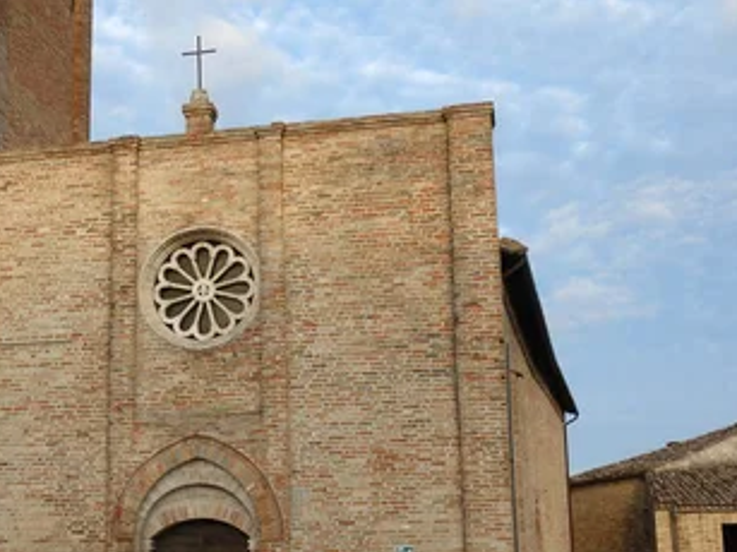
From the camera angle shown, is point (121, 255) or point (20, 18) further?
point (20, 18)

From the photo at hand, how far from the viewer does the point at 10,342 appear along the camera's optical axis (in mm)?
14143

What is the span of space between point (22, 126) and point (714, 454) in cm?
2080

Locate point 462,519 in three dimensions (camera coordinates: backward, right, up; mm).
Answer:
(-12576, 1068, -2794)

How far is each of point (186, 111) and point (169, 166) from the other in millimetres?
1745

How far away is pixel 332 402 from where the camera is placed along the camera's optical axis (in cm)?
1319

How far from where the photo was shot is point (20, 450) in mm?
13752

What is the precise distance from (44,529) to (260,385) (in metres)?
3.36

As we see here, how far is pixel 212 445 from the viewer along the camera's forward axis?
43.7 feet

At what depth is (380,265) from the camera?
1352 centimetres

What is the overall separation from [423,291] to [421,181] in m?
1.40

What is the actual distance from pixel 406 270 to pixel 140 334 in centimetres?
352

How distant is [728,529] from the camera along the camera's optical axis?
2572 cm

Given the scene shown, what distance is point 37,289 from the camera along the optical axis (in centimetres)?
1428

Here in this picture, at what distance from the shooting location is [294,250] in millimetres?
13758

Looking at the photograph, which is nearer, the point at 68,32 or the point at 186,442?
the point at 186,442

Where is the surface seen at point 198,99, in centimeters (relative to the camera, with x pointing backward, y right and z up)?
(-1583, -247, 255)

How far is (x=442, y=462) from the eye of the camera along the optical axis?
12.8 m

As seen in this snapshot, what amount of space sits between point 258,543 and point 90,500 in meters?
2.29

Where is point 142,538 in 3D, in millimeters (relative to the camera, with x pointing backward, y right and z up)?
(-13274, -2800, -3272)
